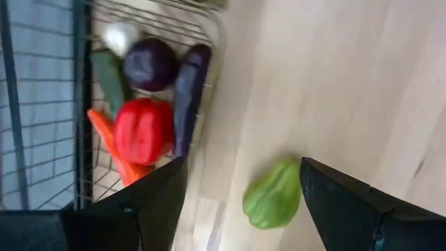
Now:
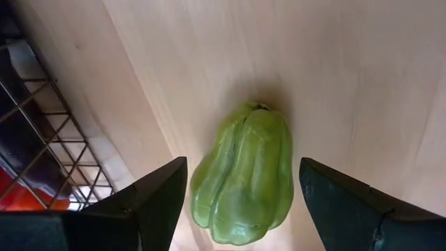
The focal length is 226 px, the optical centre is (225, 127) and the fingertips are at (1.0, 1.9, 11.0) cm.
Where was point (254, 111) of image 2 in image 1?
[294, 160]
